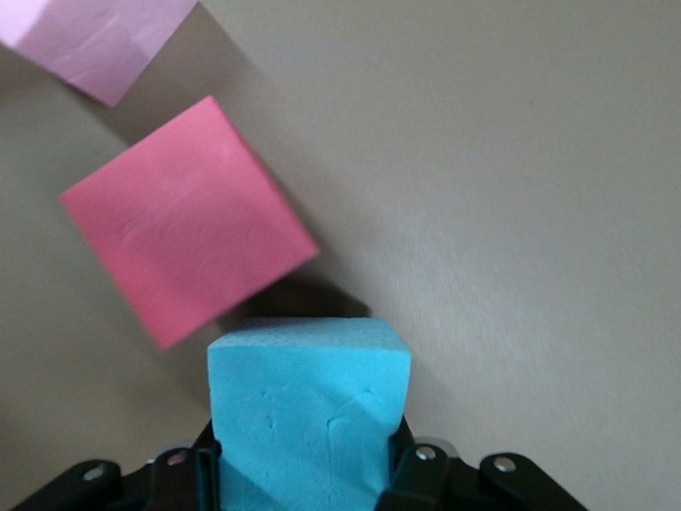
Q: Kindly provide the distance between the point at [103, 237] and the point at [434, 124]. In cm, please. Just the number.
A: 14.4
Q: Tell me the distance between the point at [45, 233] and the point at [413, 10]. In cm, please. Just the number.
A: 19.8
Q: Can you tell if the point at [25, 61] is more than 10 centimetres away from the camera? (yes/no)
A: yes
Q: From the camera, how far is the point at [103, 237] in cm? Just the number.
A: 13.5
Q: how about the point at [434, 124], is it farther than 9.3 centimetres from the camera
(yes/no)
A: yes
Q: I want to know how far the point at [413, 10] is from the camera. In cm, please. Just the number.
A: 19.5
